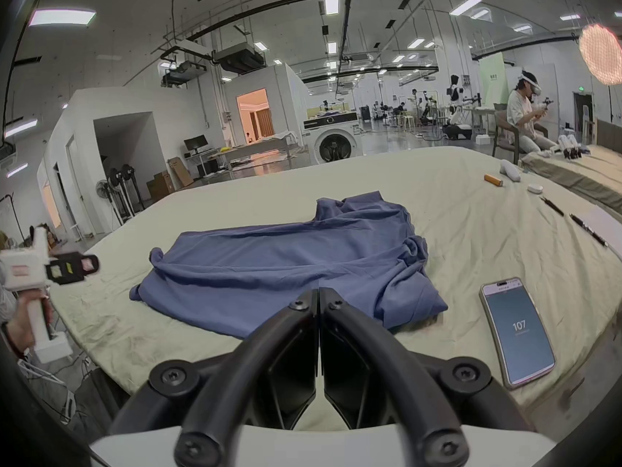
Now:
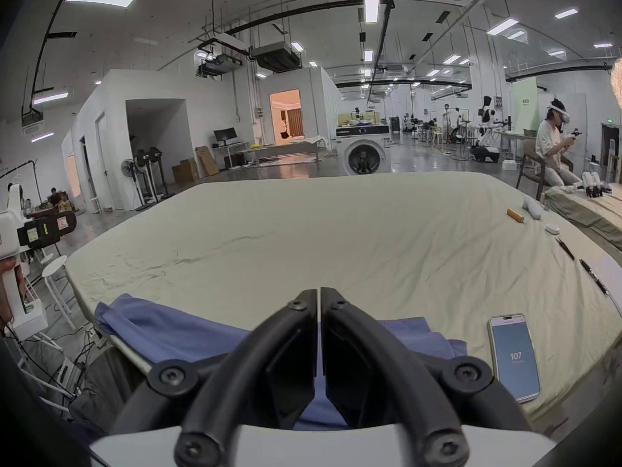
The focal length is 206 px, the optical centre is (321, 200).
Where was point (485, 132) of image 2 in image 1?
[456, 111]
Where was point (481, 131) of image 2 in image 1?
[451, 109]
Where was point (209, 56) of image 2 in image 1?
[172, 65]
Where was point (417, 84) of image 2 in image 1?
[384, 71]
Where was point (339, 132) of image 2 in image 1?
[307, 124]
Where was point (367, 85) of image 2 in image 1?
[334, 77]
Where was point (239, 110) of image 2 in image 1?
[207, 116]
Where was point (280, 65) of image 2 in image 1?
[244, 66]
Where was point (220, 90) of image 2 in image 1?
[186, 98]
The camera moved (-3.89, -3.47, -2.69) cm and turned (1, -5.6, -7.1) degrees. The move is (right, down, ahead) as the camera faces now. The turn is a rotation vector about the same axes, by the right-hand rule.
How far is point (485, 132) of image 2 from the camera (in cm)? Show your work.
Match in image 1: (456, 111)
Lens distortion: too large to triangulate
Depth by eye ≈ 365.0 cm
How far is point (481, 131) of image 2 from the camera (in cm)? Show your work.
Match in image 1: (451, 109)
Lens distortion: too large to triangulate
Depth by eye ≈ 377.6 cm
